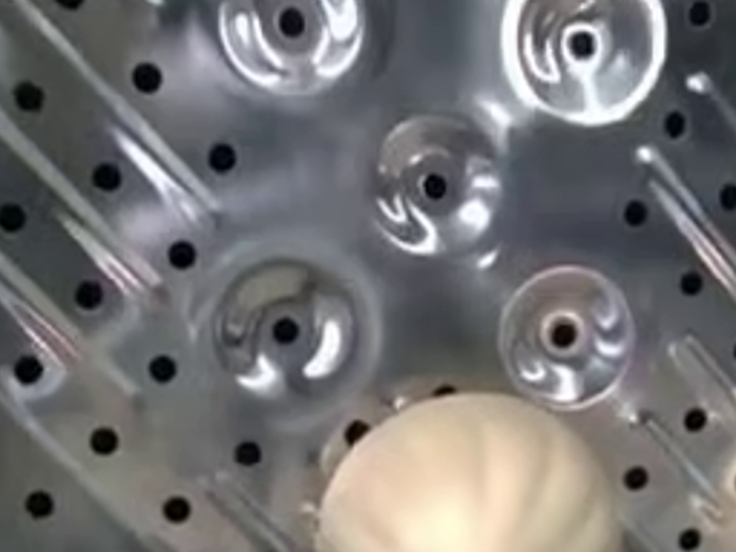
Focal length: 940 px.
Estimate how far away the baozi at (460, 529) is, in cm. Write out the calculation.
Actual span: about 7.6 cm
Opposite edges: (317, 529), (622, 529)
Span in the image = 622 - 317 = 305 px
Depth = focal length * actual span / span in the image = 940 * 7.6 / 305 = 23.4 cm
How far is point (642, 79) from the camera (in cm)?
23.7
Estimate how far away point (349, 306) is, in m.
0.232
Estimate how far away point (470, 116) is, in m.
0.230
